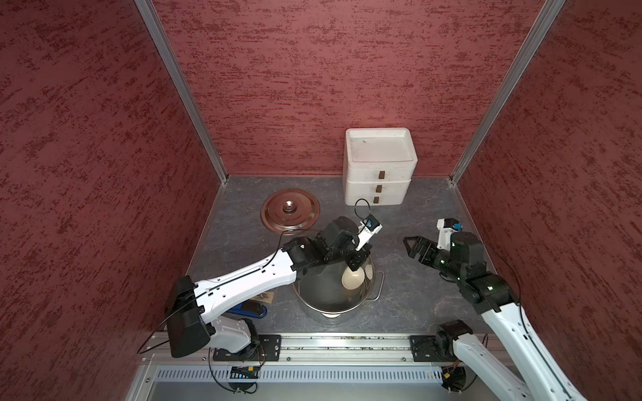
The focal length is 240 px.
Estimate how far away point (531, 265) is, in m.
0.804
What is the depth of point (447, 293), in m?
0.870
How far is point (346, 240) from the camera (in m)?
0.534
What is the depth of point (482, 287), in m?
0.505
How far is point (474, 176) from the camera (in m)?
1.130
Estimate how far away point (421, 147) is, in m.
1.124
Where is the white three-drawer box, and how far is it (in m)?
(380, 164), 0.935 m
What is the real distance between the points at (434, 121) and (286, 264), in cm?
88.8
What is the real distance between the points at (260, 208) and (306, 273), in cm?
65.9
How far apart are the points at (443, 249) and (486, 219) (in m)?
0.527
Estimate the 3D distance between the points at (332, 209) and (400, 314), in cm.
50.4
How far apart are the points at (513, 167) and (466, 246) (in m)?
0.553
